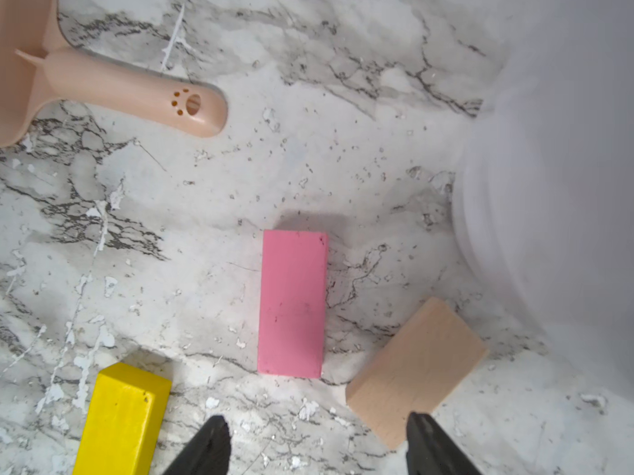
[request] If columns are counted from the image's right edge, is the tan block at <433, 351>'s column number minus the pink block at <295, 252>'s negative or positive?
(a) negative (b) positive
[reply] a
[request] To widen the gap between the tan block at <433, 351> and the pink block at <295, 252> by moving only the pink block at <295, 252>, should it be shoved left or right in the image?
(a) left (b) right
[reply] a
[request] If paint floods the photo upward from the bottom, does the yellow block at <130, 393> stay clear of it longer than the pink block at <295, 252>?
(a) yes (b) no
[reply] b
